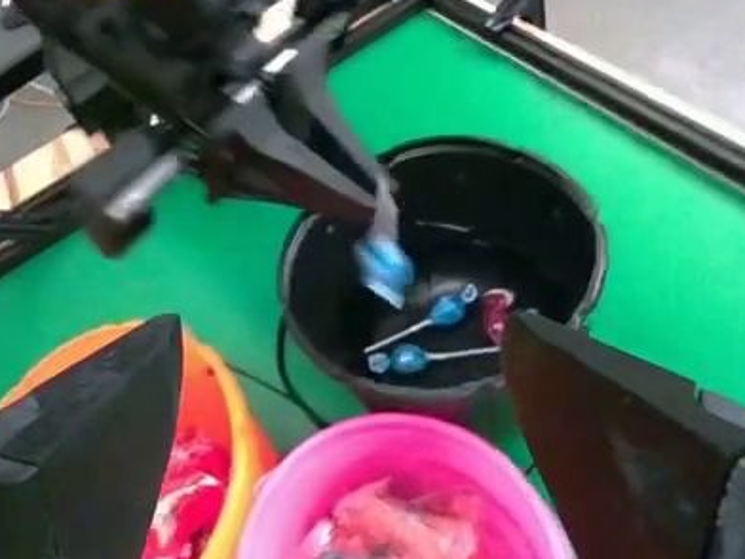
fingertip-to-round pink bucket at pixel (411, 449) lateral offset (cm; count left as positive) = -5.0
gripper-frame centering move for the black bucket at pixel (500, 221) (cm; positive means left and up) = (-13.0, -8.4)
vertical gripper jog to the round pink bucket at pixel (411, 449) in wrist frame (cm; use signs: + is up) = -16.0
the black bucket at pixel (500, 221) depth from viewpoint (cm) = 42.1
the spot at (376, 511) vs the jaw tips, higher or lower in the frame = lower
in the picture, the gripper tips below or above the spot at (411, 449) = above
